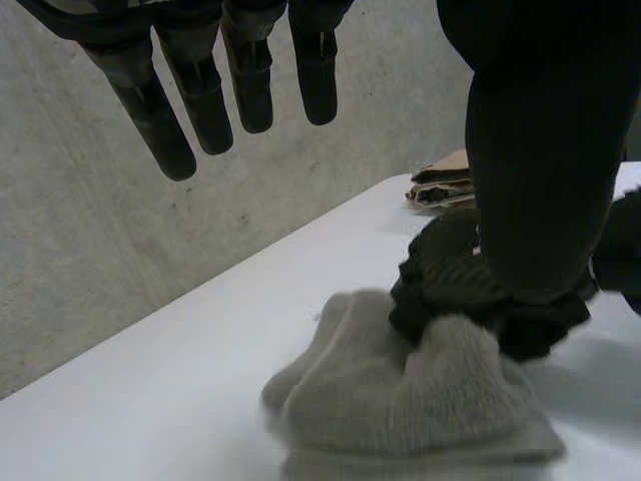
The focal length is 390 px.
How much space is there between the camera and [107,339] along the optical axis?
638mm

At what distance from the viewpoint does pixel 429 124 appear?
1.10 meters

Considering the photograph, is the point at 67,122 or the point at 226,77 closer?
the point at 67,122

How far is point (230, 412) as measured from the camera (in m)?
0.38

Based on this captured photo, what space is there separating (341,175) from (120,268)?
1.659ft

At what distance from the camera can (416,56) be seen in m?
1.03

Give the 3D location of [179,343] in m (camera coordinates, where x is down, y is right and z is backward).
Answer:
(0.137, -0.195, -0.541)

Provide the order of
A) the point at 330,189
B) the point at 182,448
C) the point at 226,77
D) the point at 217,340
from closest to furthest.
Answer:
the point at 182,448
the point at 217,340
the point at 226,77
the point at 330,189

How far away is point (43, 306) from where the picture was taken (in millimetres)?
582

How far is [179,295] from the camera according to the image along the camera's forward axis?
70.9 centimetres

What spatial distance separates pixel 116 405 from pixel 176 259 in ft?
0.97

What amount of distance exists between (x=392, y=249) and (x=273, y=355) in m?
0.26

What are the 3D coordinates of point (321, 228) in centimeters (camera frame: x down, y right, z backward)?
(-3.0, -0.1, -80.3)

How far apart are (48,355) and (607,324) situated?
716 mm

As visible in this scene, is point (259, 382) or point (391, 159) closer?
point (259, 382)

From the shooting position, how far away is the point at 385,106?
0.98 m

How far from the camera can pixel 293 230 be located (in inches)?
33.51

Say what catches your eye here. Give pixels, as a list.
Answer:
- cloth (400, 402)
